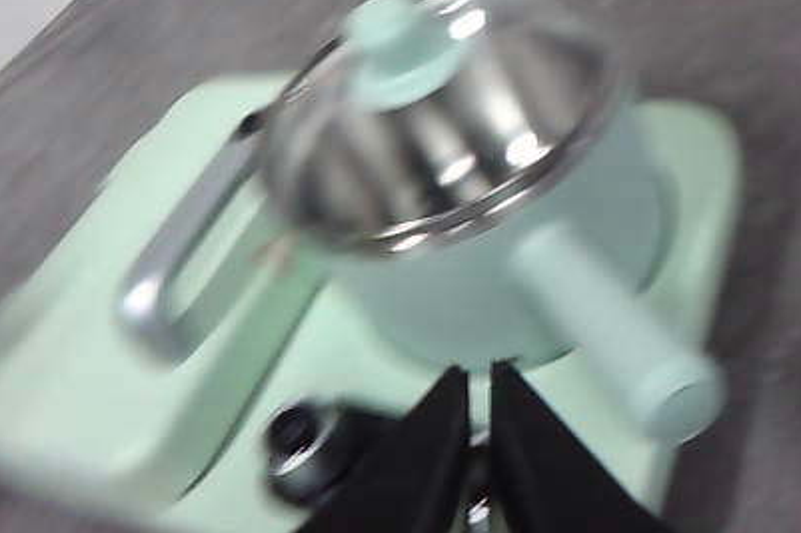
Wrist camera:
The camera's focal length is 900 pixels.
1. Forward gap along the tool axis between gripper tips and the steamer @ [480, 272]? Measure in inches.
7.2 inches
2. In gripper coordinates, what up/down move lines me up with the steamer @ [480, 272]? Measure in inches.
down 2.9 inches
